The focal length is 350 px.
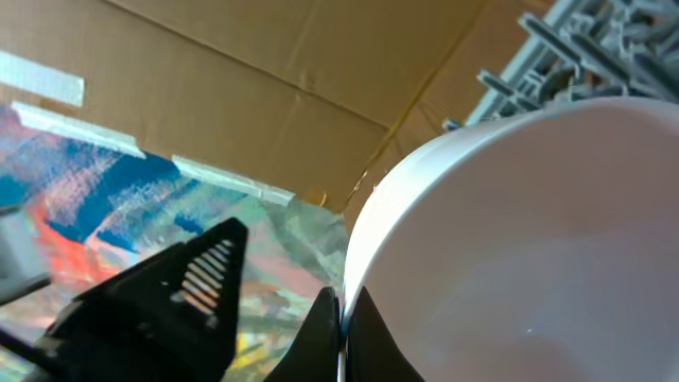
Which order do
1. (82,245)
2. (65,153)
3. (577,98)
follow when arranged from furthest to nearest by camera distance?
(82,245)
(65,153)
(577,98)

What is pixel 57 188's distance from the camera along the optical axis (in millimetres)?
619

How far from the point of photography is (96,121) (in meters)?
0.549

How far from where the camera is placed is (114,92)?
0.524 m

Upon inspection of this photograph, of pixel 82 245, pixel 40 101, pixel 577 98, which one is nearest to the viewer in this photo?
pixel 577 98

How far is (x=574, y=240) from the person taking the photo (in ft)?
0.451

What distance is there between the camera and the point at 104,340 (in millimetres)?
152

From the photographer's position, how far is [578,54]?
1.009 ft

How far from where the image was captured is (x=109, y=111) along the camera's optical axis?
54.1 cm

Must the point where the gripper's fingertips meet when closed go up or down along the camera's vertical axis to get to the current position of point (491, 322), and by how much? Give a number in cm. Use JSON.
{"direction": "down", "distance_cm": 2.2}

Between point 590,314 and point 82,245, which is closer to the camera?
point 590,314

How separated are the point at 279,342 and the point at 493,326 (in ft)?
3.232

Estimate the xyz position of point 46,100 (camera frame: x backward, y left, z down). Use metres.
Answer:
(-0.520, 0.443, -0.136)

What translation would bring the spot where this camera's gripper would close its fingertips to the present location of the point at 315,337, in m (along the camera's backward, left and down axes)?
(0.028, 0.004, -0.006)

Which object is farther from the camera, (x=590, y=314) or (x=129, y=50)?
(x=129, y=50)

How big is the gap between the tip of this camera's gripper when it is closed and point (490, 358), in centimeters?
9.1

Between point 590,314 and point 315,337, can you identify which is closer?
point 315,337

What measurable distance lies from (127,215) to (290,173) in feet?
1.103

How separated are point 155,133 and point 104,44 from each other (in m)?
0.145

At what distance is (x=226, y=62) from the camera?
514 millimetres

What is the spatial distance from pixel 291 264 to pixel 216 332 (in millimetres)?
656

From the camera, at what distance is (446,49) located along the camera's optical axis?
0.535m

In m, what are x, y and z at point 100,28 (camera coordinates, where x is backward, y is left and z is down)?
(-0.470, 0.326, -0.223)

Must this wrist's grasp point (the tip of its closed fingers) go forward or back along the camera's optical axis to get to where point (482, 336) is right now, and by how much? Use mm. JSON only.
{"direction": "forward", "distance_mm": 51}

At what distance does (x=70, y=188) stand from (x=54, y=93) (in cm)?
18.8

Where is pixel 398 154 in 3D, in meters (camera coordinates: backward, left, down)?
(-0.578, -0.104, -0.059)

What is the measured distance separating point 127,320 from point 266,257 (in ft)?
2.139
